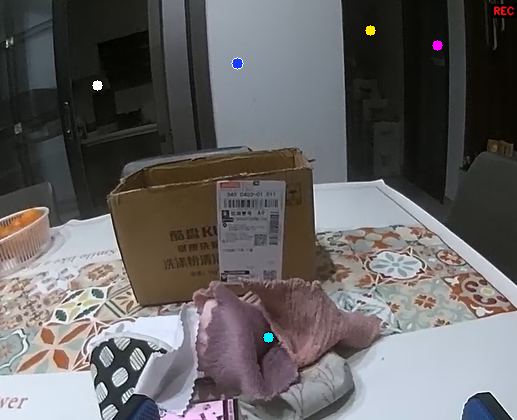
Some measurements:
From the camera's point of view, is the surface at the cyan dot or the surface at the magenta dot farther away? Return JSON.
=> {"result": "surface at the magenta dot"}
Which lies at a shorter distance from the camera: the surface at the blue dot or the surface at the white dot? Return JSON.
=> {"result": "surface at the blue dot"}
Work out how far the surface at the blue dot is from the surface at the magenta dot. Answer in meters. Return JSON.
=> {"result_m": 2.02}
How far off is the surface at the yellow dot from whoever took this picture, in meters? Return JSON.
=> {"result_m": 3.54}
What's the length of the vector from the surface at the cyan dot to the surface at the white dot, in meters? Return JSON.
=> {"result_m": 3.98}
